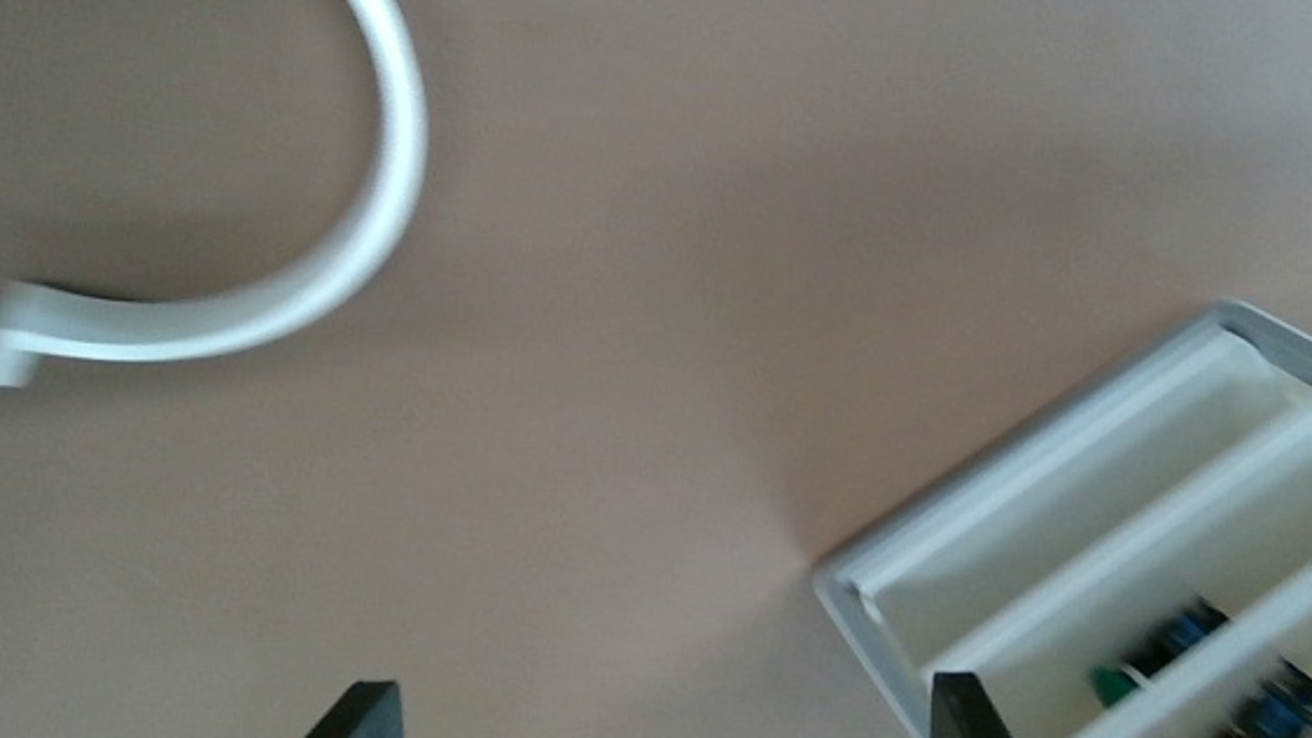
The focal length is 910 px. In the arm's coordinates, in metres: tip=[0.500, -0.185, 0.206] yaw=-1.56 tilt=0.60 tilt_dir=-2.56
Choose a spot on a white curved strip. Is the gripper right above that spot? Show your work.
White curved strip: at (33, 321)
Spot straight below the gripper: (498, 234)
Offset right in the image ≈ -0.142 m
Offset up in the image ≈ 0.005 m, ignoring height (the point only appears below the landing spot because of the viewpoint)
Image right, in the arm's axes = (cos(yaw), sin(yaw)) = (cos(-1.56), sin(-1.56)) = (0.011, -1.000)
Image up, in the arm's axes = (-sin(yaw), cos(yaw)) = (1.000, 0.011)
Move = offset right * image right + offset up * image up = -0.142 * (0.011, -1.000) + 0.005 * (1.000, 0.011) = (0.003, 0.142) m
New position = tip + move = (0.500, -0.185) + (0.003, 0.142) = (0.503, -0.043) m
Distance to move = sqrt(0.003^2 + 0.142^2) = 0.142 m
Lined up (within 0.02 m)? 0.142 >= 0.02, so no
